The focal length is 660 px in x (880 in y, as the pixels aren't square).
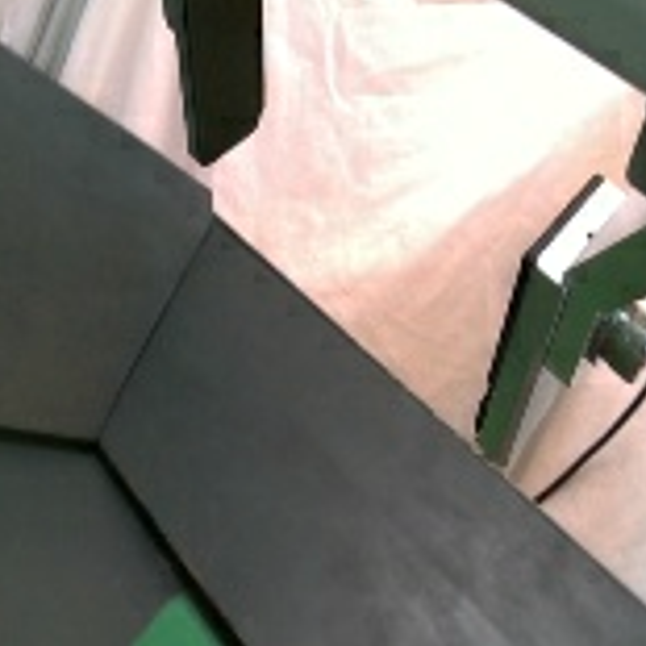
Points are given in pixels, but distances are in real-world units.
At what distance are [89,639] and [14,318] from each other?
0.607ft

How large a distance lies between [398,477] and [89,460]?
0.224 meters

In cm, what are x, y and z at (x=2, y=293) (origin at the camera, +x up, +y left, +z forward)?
(1.4, 21.2, 42.7)

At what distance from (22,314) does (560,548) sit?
1.248ft

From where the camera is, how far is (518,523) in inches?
17.41

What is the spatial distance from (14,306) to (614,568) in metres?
0.465

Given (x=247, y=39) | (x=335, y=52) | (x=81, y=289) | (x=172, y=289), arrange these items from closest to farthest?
1. (x=247, y=39)
2. (x=81, y=289)
3. (x=172, y=289)
4. (x=335, y=52)

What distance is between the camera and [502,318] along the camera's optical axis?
0.573 m

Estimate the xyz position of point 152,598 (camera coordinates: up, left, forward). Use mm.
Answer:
(-125, 104, 386)

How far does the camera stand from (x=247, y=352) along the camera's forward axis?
533 millimetres

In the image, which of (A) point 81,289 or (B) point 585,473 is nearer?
(A) point 81,289

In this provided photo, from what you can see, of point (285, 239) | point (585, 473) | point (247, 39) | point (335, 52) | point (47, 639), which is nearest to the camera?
point (247, 39)

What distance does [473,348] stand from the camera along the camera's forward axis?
0.583 m

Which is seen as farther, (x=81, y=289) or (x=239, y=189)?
(x=239, y=189)

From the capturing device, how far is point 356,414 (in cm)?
49.6

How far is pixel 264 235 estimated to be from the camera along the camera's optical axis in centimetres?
69.3

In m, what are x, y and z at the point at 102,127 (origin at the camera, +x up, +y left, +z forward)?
(0.119, 0.179, 0.533)

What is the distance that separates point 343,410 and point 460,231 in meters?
0.181

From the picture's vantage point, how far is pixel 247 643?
15.21 inches

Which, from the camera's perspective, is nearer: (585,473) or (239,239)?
(585,473)

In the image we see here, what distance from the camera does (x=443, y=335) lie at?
1.942 ft

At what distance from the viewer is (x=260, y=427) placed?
0.487 m

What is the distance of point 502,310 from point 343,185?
19.6 cm
